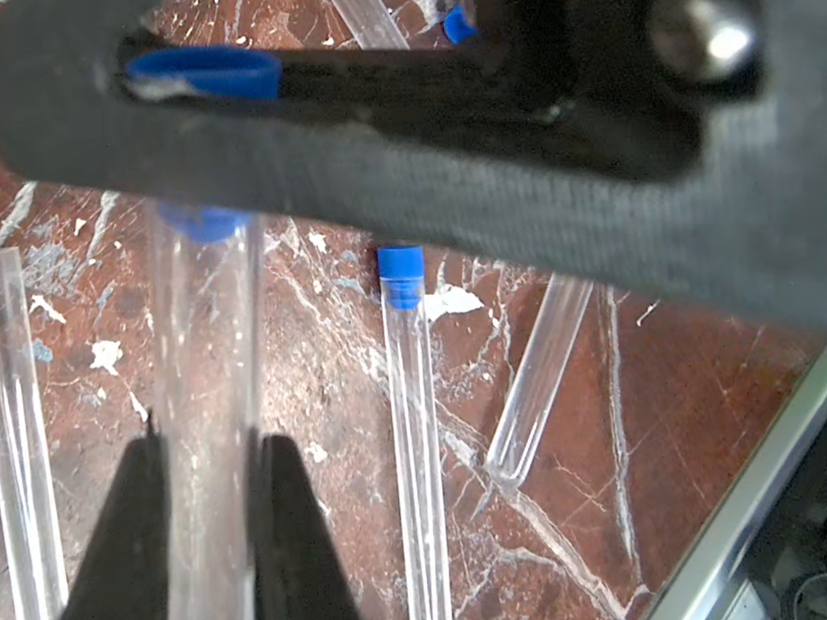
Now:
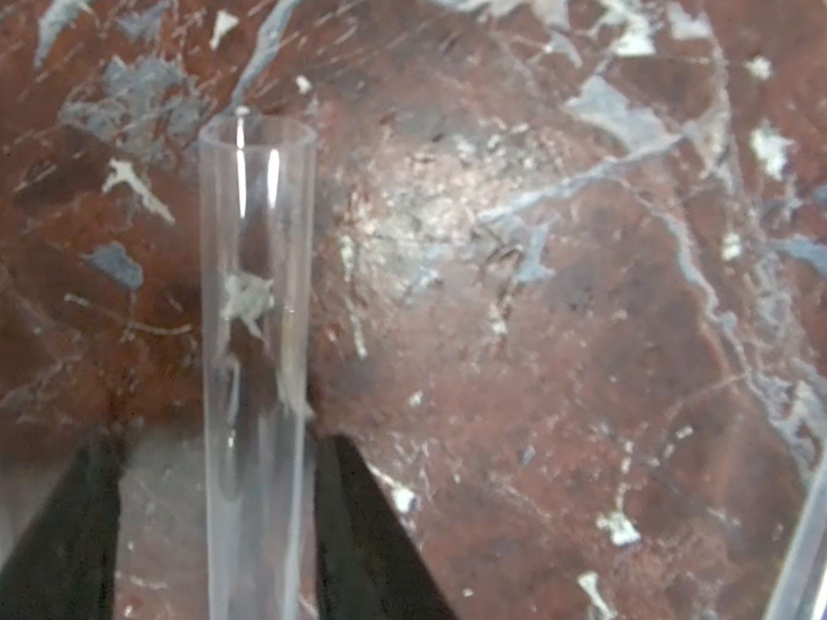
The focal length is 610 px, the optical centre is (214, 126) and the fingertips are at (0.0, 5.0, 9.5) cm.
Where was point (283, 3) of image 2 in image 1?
[103, 211]
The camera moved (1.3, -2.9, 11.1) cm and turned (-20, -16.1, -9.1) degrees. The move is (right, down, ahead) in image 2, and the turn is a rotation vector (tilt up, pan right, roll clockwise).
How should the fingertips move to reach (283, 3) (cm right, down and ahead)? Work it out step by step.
In image 1: (103, 211)
Lens distortion: small, but non-square pixels can throw off triangulation
Depth ≈ 8.3 cm
Right of the camera = (x - centre x) · depth / focal length = (283 - 214) · 8.3 / 610 = 0.9 cm
Down from the camera = (y - centre y) · depth / focal length = (3 - 126) · 8.3 / 610 = -1.7 cm
Offset = (right, down, depth) - fingertips = (0.9, -1.7, 8.3) - (0.0, 5.0, 9.5) = (0.9, -6.7, -1.2) cm
Between the fingers? no
